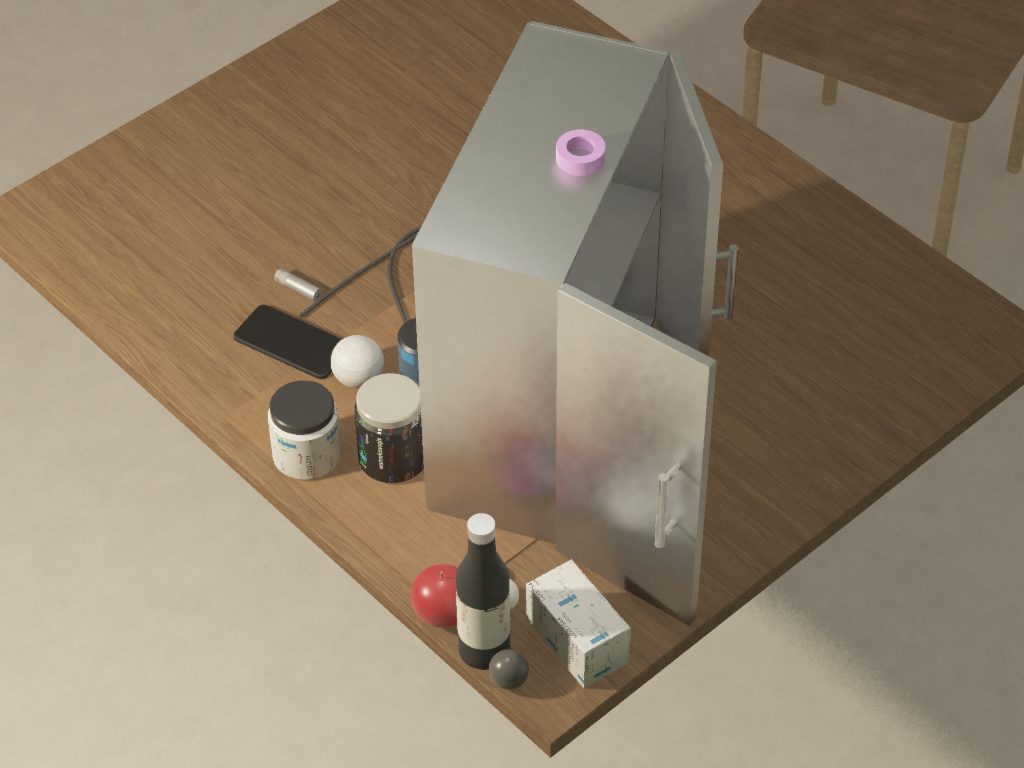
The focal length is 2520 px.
[INFO] lens-to-phone distance: 3.22 metres
[INFO] camera range to the jar at (304, 430): 3.00 metres
[INFO] the jar at (304, 430) real-world length: 0.12 metres
[INFO] measured distance the jar at (304, 430) to the bottle at (482, 596): 0.36 metres
